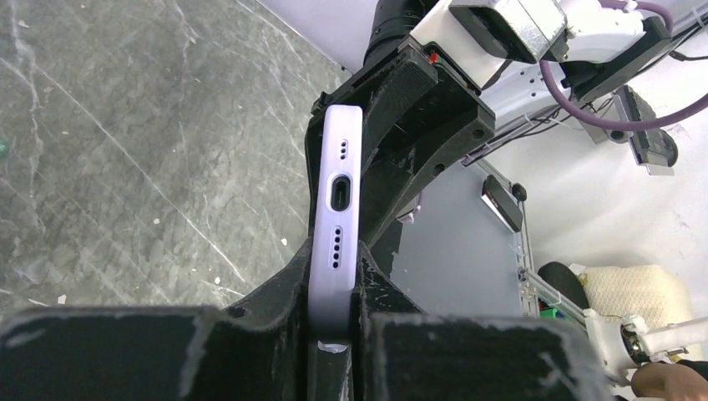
Operator: What is the true length of the lilac case, not its size in pixels, in centimeters?
Robot: 7.7 centimeters
Operator: Give the depth of the lilac case relative to the camera. Answer in centimeters.
Robot: 11.3 centimeters
Operator: Width across the lilac case, please. Answer in centimeters.
Robot: 1.3 centimeters
